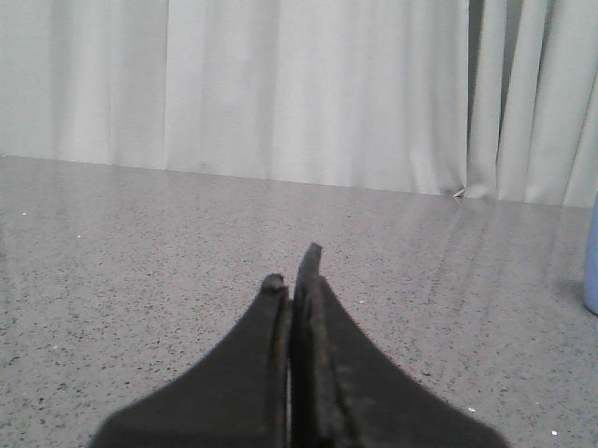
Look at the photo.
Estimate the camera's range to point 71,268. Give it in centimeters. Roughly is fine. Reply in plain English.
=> The camera is separated from point 71,268 by 40 centimeters.
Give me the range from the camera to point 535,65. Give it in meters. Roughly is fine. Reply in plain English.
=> Point 535,65 is at a depth of 0.76 meters.
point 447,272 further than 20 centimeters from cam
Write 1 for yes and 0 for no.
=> 1
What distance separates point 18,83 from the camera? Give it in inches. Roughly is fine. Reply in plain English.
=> Point 18,83 sits 30 inches from the camera.
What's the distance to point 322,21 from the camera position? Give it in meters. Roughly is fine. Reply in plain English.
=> The depth of point 322,21 is 0.73 meters.
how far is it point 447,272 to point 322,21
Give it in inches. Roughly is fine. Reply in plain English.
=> The 3D distance between point 447,272 and point 322,21 comes to 18 inches.
